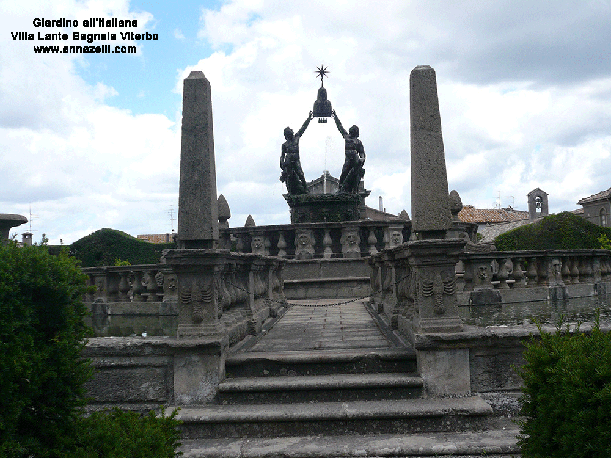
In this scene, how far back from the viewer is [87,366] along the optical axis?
269cm

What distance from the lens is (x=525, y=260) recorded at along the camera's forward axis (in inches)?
448

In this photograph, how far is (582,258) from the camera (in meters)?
11.5

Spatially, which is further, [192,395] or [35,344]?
[192,395]

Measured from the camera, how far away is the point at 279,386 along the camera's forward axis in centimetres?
448

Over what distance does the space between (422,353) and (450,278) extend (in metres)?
0.77

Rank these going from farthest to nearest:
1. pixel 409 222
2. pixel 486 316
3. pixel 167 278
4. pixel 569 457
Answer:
pixel 409 222 > pixel 167 278 > pixel 486 316 > pixel 569 457

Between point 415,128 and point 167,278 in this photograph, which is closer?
point 415,128

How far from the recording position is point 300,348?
18.1 ft

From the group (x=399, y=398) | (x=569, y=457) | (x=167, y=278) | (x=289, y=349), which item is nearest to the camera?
(x=569, y=457)

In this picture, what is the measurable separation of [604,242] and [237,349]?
19.4 m

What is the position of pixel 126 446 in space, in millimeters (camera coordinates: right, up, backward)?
(-963, -1167, -2582)

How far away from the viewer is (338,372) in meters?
4.81

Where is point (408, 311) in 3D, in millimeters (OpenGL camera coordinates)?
(1185, -953, -5531)

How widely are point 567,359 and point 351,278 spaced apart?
10761mm

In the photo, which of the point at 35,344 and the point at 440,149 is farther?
the point at 440,149

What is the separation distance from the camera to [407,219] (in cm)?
1619

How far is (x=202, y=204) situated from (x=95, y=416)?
2.49 metres

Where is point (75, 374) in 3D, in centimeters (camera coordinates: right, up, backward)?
(-126, -79, -262)

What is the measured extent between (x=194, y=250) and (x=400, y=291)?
109 inches

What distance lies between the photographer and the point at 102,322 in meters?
9.82

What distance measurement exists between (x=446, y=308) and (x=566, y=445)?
89.9 inches

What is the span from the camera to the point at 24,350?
92.6 inches
